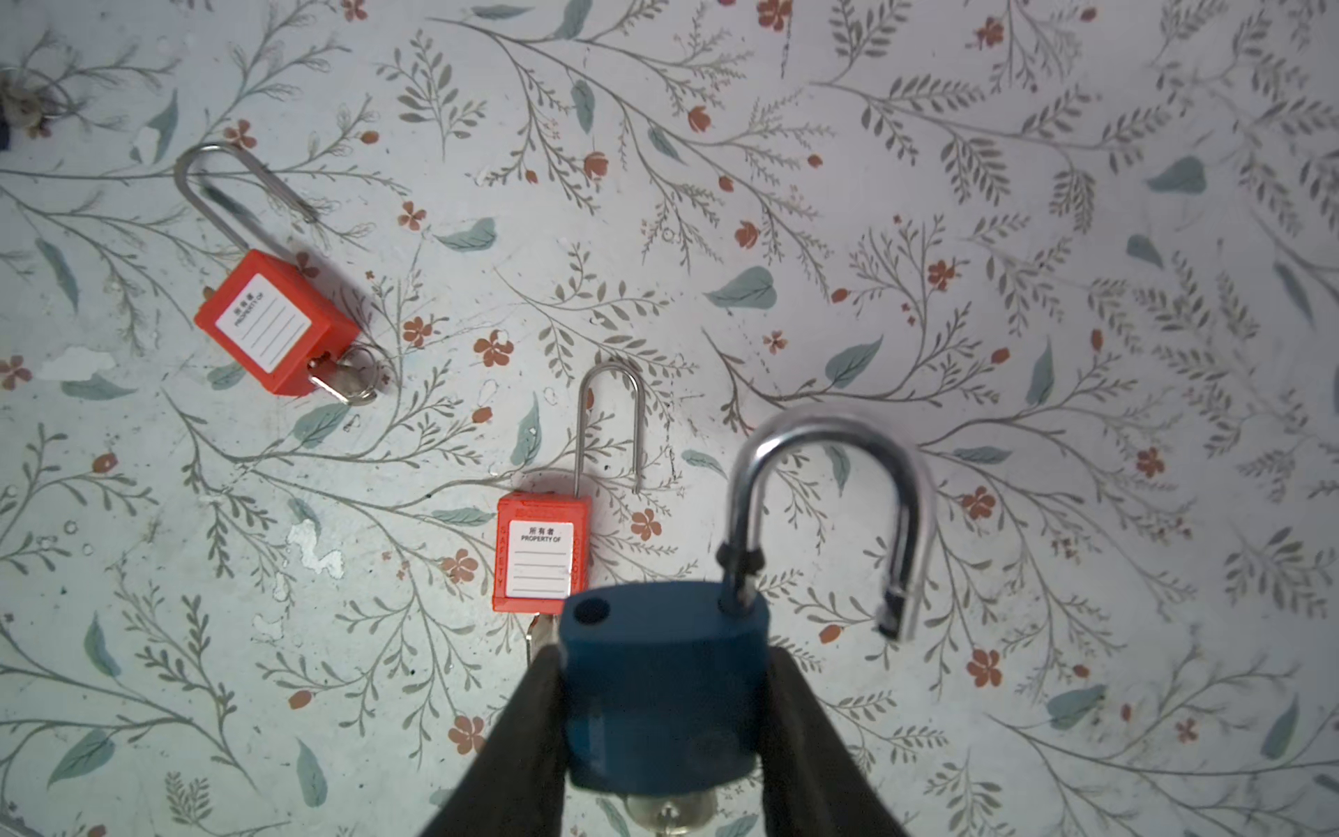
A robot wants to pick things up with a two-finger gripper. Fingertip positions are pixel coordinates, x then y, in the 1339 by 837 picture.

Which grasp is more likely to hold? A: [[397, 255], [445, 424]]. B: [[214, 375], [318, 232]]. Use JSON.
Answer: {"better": "B", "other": "misses"}

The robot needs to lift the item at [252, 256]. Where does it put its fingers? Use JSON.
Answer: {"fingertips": [[262, 396], [356, 288]]}

